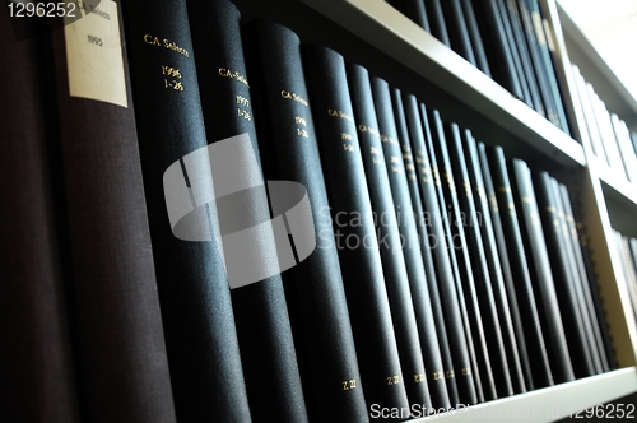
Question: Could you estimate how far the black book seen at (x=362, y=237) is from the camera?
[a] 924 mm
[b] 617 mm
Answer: [b]

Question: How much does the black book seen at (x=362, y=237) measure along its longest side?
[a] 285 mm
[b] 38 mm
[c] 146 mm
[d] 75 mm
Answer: [a]

